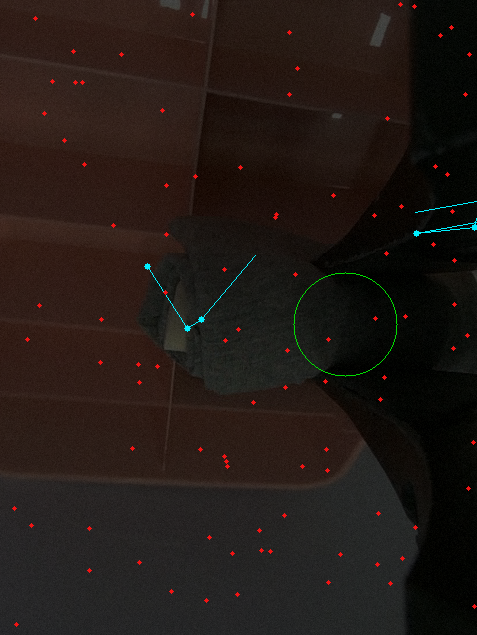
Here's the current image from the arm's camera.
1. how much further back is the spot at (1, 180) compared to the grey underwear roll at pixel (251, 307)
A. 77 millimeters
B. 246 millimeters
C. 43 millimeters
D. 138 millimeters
A
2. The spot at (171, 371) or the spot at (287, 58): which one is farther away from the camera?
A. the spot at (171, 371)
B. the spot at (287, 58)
A
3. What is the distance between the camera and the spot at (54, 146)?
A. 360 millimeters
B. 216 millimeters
B
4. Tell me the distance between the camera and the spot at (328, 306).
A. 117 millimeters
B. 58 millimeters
A
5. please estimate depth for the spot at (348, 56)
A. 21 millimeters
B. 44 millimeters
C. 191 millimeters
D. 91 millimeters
C
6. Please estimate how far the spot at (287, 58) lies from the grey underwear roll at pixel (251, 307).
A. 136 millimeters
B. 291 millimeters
A
